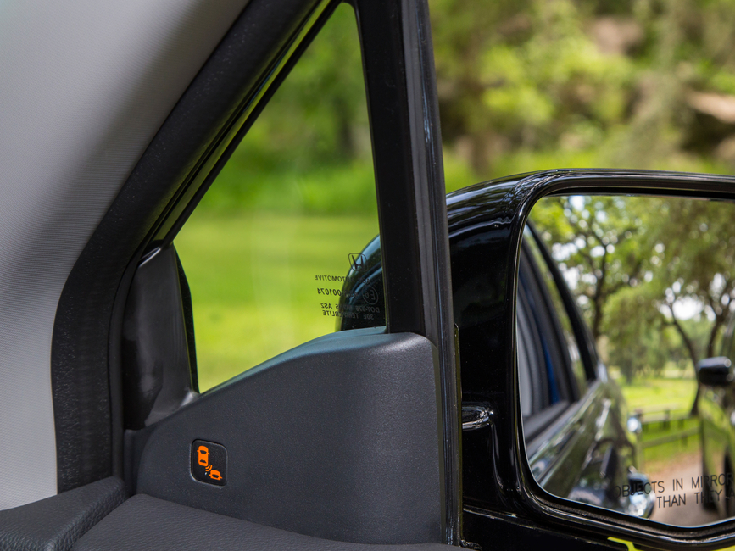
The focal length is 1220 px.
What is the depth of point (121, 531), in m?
0.53
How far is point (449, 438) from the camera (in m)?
0.50
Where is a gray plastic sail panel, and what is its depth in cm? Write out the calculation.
Location: (314, 442)
Endpoints: (139, 460), (436, 430)
Apparent size = √((436 − 139)² + (460 − 430)²) = 299 px
Physical size ≈ 12.3 cm
Depth = focal length × physical size / apparent size = 1220 × 12.3 / 299 = 50.2 cm
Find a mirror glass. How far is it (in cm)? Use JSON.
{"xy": [687, 356], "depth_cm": 72.1}
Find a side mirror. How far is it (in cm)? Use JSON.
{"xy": [692, 292], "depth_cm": 72.6}
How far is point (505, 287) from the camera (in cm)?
54.4
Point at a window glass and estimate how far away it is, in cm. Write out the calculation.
Location: (286, 217)
Endpoints: (208, 388), (354, 16)
Apparent size = √((354 − 208)² + (388 − 16)²) = 400 px
Physical size ≈ 17.0 cm
Depth = focal length × physical size / apparent size = 1220 × 17.0 / 400 = 51.9 cm
